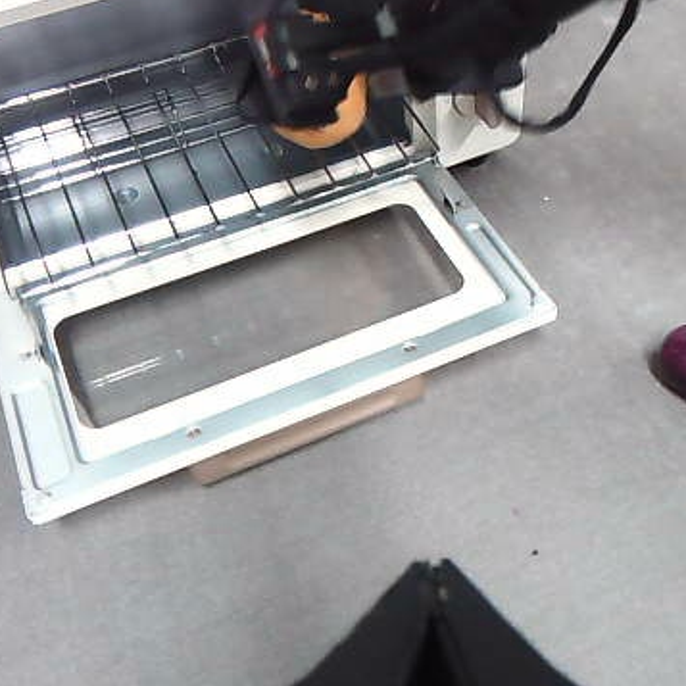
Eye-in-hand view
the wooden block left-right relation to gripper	Left
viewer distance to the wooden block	0.491 meters
